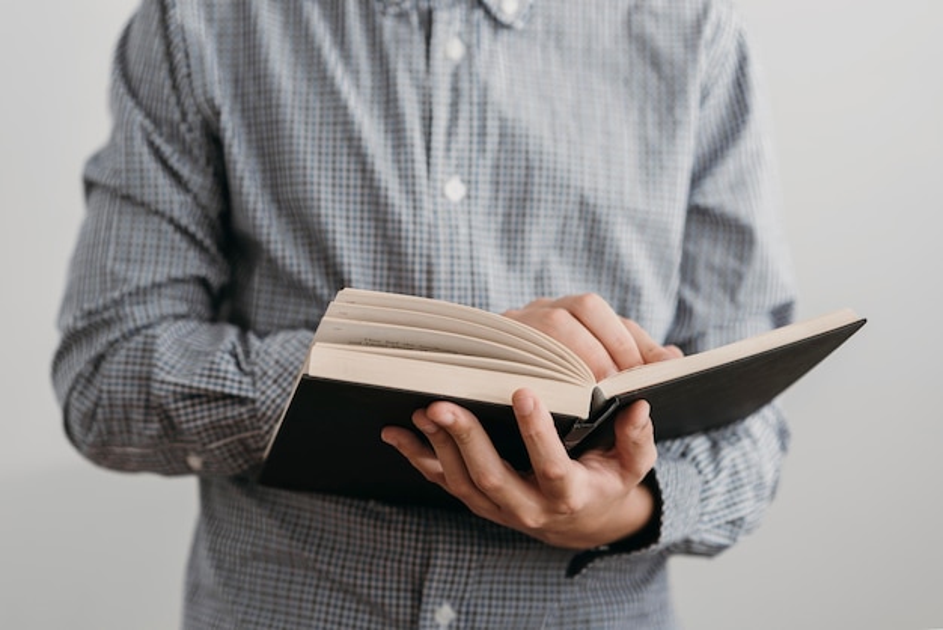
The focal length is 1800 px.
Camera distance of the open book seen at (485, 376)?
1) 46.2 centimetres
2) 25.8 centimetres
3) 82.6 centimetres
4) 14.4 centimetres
3

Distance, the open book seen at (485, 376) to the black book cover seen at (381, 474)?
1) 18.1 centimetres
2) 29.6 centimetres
1

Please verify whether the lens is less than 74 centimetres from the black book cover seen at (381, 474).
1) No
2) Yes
1

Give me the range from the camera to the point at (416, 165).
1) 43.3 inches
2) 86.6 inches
1

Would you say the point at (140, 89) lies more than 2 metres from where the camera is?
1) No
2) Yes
1

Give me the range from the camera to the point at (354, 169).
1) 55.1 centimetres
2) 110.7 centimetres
2

